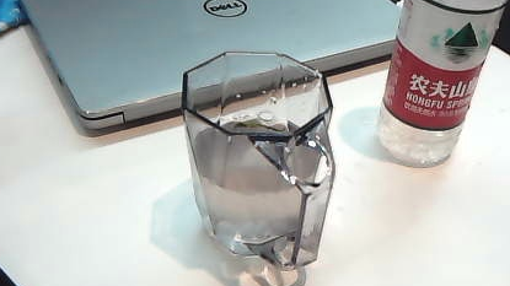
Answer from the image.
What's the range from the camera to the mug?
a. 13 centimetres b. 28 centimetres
b
